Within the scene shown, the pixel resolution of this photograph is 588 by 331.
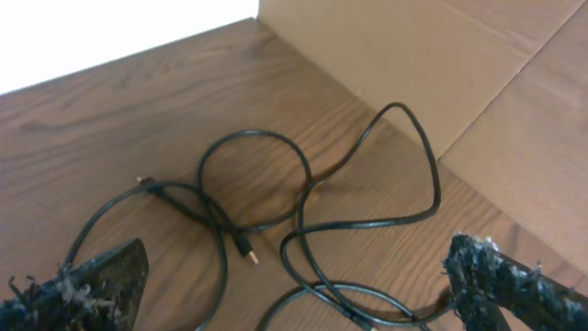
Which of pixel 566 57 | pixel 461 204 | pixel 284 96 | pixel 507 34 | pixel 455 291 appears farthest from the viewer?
pixel 284 96

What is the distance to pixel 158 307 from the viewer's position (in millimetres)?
259

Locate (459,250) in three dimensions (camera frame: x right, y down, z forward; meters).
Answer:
(0.049, 0.025, 0.086)

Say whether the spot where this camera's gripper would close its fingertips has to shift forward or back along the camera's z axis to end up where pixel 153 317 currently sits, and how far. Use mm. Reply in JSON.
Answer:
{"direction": "forward", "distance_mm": 159}

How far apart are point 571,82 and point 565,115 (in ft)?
0.110

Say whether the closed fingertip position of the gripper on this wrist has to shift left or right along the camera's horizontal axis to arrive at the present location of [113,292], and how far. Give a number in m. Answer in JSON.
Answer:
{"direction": "left", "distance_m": 0.044}

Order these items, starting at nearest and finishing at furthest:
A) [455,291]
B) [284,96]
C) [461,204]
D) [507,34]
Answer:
[455,291], [507,34], [461,204], [284,96]

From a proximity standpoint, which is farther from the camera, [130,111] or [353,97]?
[353,97]

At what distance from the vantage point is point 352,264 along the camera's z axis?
0.310 meters

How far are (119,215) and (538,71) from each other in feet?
1.458

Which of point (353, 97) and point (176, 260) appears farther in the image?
point (353, 97)

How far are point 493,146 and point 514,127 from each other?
3.4 cm

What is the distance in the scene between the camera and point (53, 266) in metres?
0.265

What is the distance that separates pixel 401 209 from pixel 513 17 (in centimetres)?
22.7

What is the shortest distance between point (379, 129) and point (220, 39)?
305 millimetres

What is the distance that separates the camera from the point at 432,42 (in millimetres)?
354

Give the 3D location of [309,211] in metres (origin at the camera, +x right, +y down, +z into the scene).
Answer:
(0.020, 0.053, 0.339)

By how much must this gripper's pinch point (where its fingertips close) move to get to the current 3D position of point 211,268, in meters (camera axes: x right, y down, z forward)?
(-0.077, 0.065, 0.192)

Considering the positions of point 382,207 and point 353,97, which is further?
point 353,97

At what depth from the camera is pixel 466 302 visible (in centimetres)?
8.3

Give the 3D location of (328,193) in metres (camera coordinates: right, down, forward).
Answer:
(0.044, 0.035, 0.357)

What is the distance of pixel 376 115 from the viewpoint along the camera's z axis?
45.3 centimetres

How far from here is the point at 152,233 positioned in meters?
0.296

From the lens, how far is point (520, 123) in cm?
32.5

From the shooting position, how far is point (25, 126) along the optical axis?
0.345 metres

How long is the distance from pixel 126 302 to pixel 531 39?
379 millimetres

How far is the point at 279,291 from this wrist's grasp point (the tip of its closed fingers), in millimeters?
208
